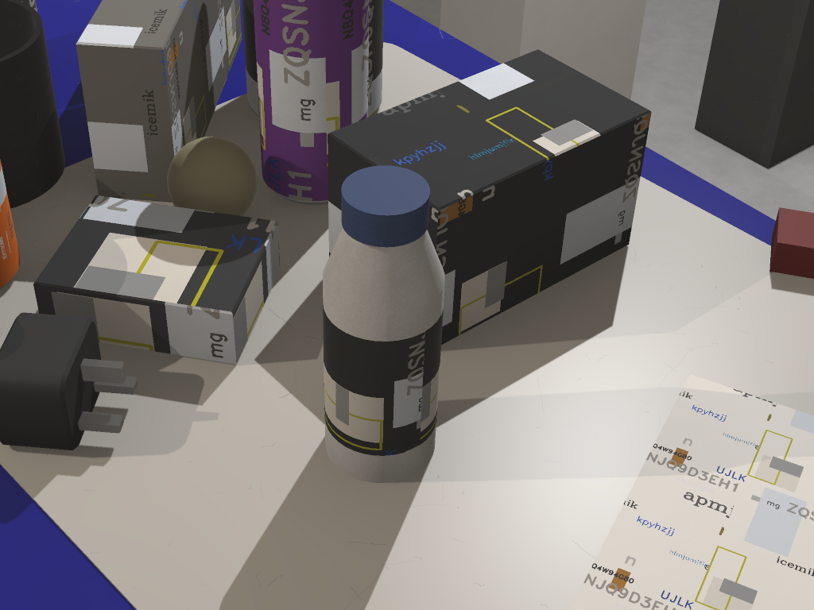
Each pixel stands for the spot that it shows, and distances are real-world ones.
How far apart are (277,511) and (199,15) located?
0.28 meters

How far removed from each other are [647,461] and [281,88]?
239 mm

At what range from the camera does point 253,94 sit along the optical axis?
685 millimetres

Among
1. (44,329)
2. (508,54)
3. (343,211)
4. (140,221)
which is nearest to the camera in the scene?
(343,211)

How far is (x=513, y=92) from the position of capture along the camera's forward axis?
1.894 ft

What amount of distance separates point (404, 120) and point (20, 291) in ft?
0.62

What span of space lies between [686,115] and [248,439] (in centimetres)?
206.8

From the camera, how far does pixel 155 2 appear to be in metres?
0.61

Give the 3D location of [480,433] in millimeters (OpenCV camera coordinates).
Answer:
(29, 51, 515)

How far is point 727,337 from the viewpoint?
0.56 metres

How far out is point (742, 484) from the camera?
19.56 inches

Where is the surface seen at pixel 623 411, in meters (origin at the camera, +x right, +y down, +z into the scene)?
(0.089, 0.044, 0.527)

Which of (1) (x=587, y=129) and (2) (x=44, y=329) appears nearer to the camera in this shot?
(2) (x=44, y=329)

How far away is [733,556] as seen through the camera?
469mm

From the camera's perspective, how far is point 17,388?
0.48 meters

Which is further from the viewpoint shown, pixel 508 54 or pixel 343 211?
pixel 508 54

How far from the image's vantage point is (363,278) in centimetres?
43.6
